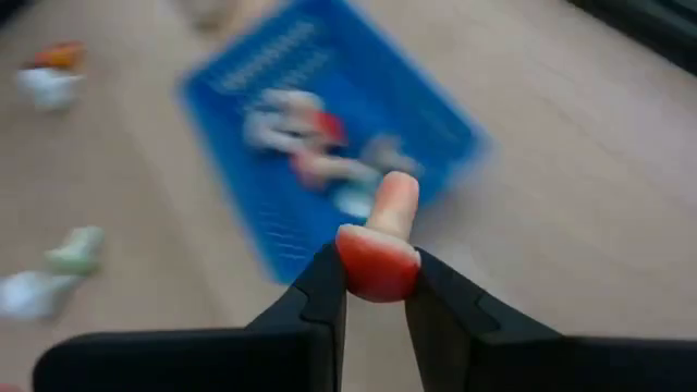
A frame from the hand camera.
The 3D distance between the pale stem seen at 394,207 and the point at 122,273 comes to twenty-four centimetres.
Between the blue basket seen at 326,163 and the pale stem seen at 394,207, the lens is nearest to the pale stem.
In camera coordinates, the point at 122,273 has a depth of twenty-six centimetres.
The distance between the lens and the point at 525,225 is nineteen centimetres.
Between the point at 373,103 and the point at 313,316, the one that lies farther from the camera is the point at 373,103.
